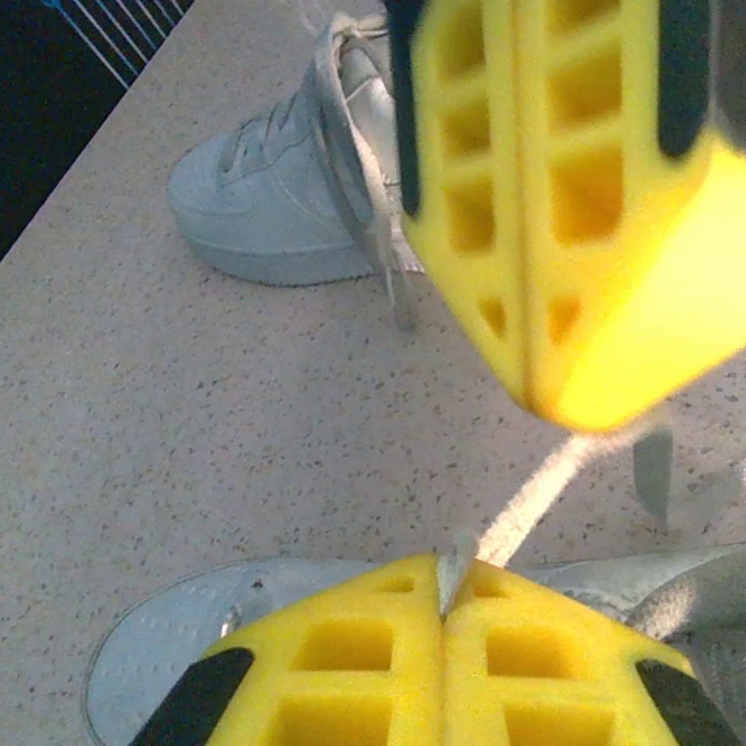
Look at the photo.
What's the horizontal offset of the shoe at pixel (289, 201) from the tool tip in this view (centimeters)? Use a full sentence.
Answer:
The lateral shift required before the jaws line up with the shoe at pixel (289, 201) is 7.3 centimeters to the left.
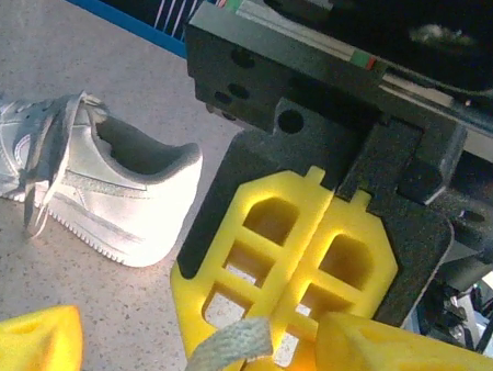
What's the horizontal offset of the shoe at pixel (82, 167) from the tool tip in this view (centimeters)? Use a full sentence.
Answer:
The lateral shift required before the jaws line up with the shoe at pixel (82, 167) is 9.2 centimeters to the left.
